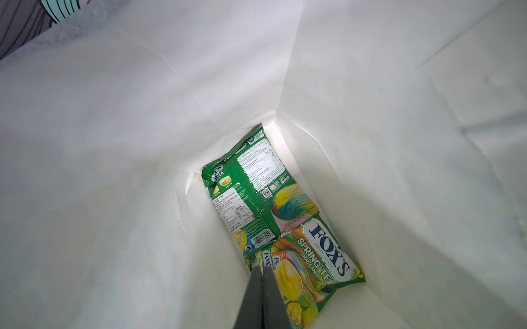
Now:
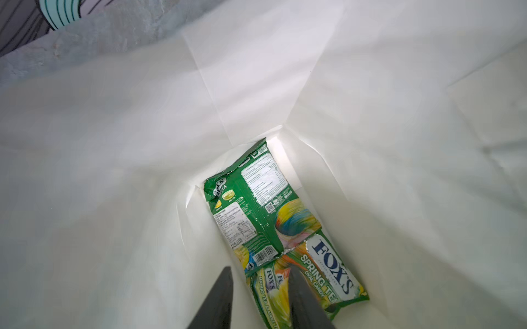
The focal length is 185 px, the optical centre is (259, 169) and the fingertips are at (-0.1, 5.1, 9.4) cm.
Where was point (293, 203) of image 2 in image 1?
[290, 188]
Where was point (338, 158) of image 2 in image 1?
[331, 142]
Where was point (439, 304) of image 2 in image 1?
[427, 286]
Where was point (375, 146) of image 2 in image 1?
[362, 129]
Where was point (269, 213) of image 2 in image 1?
[266, 198]
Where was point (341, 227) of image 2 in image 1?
[337, 212]
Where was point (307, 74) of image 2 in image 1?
[287, 55]
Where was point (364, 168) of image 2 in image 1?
[354, 151]
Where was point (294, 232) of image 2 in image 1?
[291, 217]
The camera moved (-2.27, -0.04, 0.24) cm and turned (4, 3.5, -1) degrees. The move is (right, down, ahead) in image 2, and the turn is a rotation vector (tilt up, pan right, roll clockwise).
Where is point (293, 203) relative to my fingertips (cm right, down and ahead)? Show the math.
Match in image 1: (290, 188)
Lens distortion: small
Corrected for the turn = (290, 188) rotated by (-4, -3.5, 1) degrees = (278, 201)
Shift in x = 278 - 293 = -15 px
Pixels from centre = 278 - 259 = 19 px
Depth = (focal length * move right - pixels from centre * move ahead) / shift = (185 * (-2.27) - 19 * 0.24) / (-15) = (-419.95 - 4.56) / (-15) = -424.51 / (-15) = 28.3 cm
Right of the camera ~ 5.1 cm
Down from the camera ~ 4.8 cm
Offset = (right, down, depth) - fingertips = (5.1, 4.8, 28.3) - (-0.1, 5.1, 9.4) = (5.2, -0.3, 18.9) cm
Between the fingers? no
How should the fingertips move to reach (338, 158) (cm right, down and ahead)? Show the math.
Match in image 1: (331, 142)
Lens distortion: small
Corrected for the turn = (331, 142) rotated by (-4, -3.5, 1) degrees = (318, 157)
Shift in x = 318 - 338 = -20 px
Pixels from centre = 318 - 259 = 59 px
Depth = (focal length * move right - pixels from centre * move ahead) / shift = (185 * (-2.27) - 59 * 0.24) / (-20) = (-419.95 - 14.16) / (-20) = -434.11 / (-20) = 21.7 cm
Right of the camera = (x - centre x) * depth / focal length = (338 - 259) * 21.7 / 185 = 9.3 cm
Down from the camera = (y - centre y) * depth / focal length = (158 - 169) * 21.7 / 185 = -1.3 cm
Offset = (right, down, depth) - fingertips = (9.3, -1.3, 21.7) - (-0.1, 5.1, 9.4) = (9.4, -6.4, 12.3) cm
Between the fingers? no
